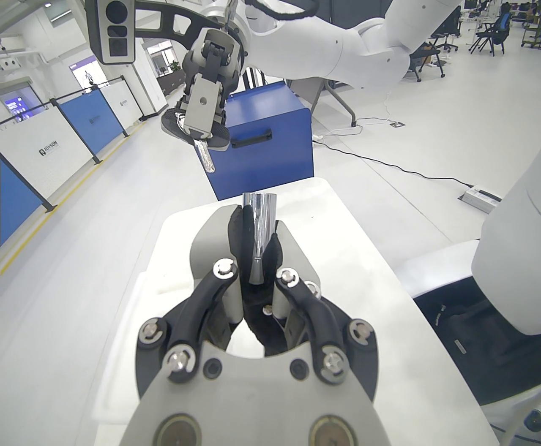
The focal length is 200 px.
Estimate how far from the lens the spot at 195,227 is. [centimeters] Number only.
66.5

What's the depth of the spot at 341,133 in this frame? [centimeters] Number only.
228.1

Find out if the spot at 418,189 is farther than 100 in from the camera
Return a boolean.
false

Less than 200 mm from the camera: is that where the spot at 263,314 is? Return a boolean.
true

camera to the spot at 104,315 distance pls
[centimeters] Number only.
122.8

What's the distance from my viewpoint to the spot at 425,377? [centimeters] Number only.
27.4

